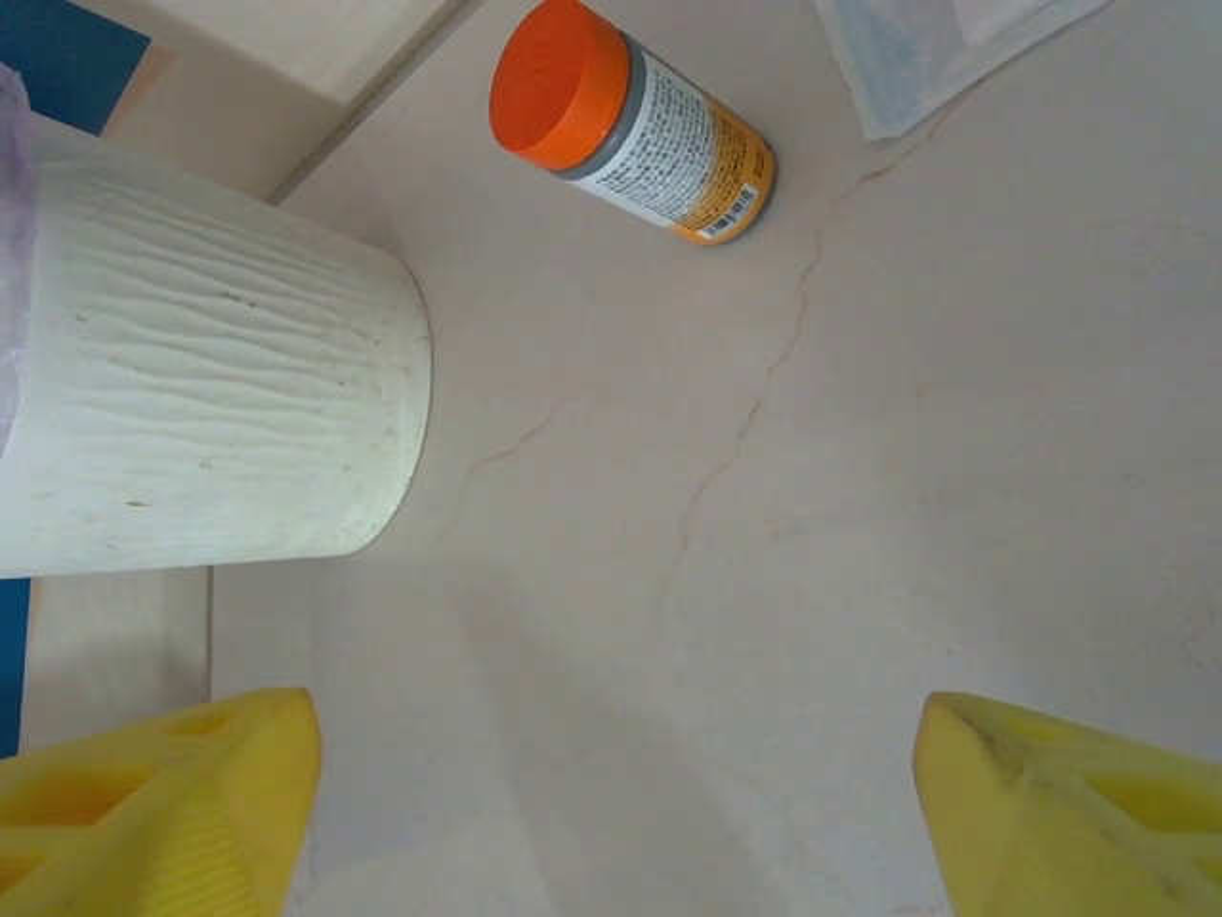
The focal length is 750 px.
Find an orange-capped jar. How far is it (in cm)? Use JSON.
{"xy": [587, 106], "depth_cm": 23.5}
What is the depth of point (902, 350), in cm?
26.2
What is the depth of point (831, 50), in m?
0.292
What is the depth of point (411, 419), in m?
0.455
